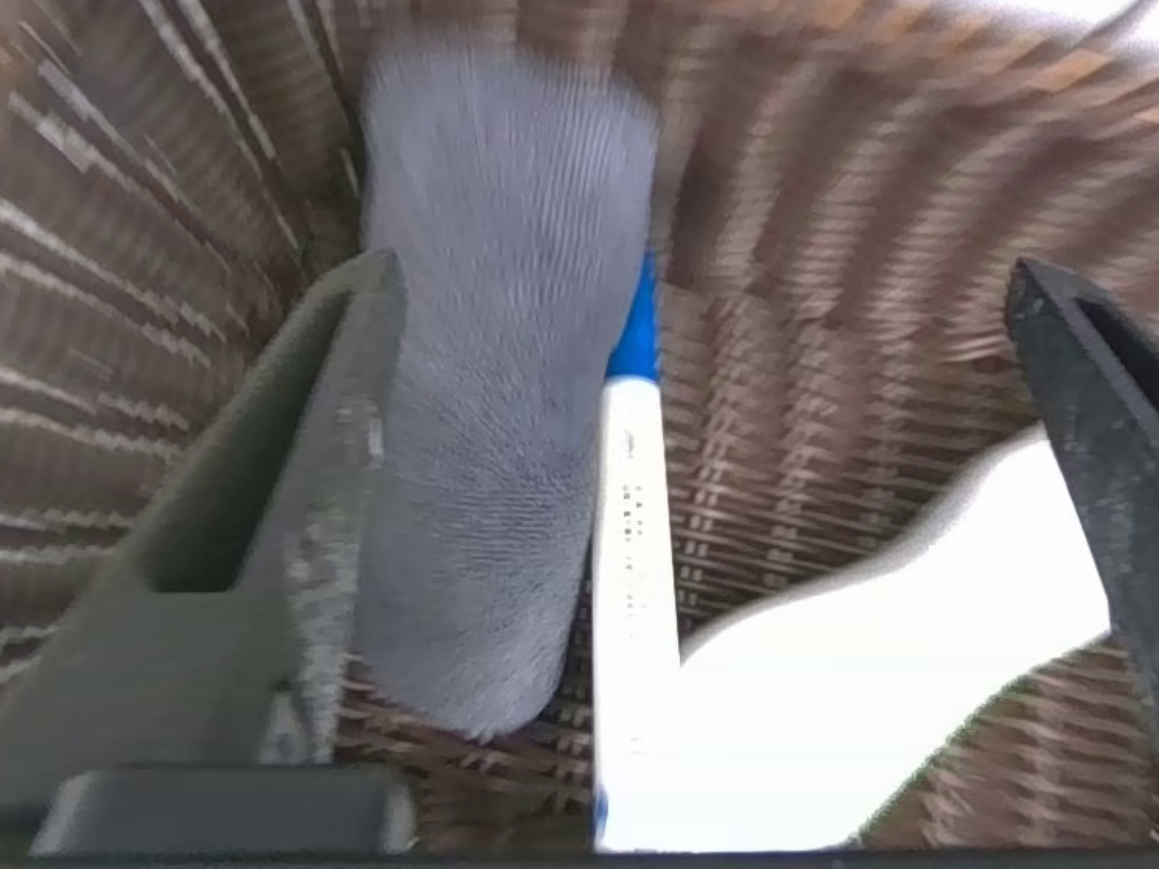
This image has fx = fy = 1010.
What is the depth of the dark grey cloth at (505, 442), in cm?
19.0
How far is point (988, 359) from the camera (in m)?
0.254
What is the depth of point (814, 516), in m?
0.241
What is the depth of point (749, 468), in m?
0.243
